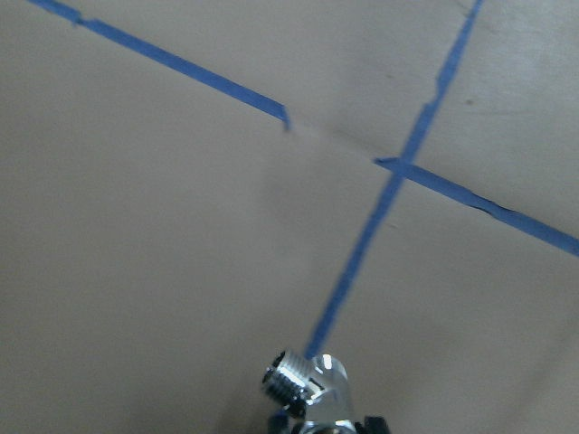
depth of the point at (512,252):
0.27 m
the point at (270,352) depth:
0.29 m
nearer of the point at (127,38) and the point at (441,348):
the point at (441,348)
the point at (319,147) depth from viewpoint:
0.29 m
spatial distance the point at (441,348) to the point at (512,252):
0.08 m
depth to the point at (285,364):
0.16 m
camera range to the point at (471,96):
0.27 m
the point at (270,352) distance from the point at (127,38):
0.26 m
